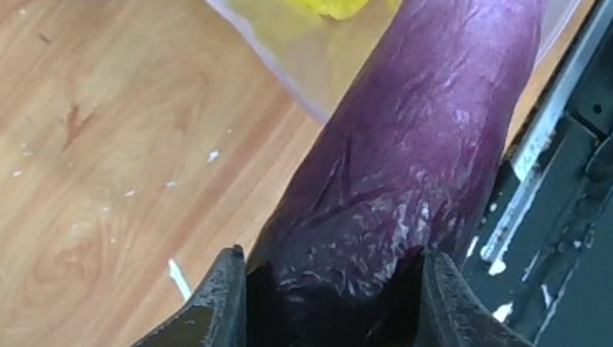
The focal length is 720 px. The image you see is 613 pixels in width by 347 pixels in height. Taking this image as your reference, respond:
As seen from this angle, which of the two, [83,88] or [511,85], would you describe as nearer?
[511,85]

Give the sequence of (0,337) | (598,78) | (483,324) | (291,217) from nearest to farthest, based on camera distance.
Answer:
(483,324)
(291,217)
(0,337)
(598,78)

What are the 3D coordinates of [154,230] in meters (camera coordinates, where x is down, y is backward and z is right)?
(0.029, -0.371, -0.077)

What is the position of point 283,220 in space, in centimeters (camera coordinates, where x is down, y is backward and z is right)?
(0.9, -14.3, -0.4)

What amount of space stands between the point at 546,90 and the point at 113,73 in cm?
25.7

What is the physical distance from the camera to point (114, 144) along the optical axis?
1.220 ft

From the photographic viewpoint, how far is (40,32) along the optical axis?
372 mm

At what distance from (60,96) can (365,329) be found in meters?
0.281

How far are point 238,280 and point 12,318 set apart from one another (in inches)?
10.54

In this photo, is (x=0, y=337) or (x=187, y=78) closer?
(x=0, y=337)

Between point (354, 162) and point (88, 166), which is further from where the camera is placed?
point (88, 166)

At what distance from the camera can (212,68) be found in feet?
1.272

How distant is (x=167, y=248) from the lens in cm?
37.1

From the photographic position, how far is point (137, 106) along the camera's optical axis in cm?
37.7

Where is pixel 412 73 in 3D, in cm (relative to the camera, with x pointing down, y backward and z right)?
(-2.2, -15.4, 2.3)

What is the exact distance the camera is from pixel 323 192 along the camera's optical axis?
0.468 feet

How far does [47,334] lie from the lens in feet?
1.160

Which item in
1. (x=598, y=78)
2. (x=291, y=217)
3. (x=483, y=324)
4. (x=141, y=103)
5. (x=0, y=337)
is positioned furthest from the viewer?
(x=598, y=78)

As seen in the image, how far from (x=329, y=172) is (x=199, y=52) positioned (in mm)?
258

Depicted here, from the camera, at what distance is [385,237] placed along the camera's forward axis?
0.136 m

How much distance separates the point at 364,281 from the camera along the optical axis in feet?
0.436
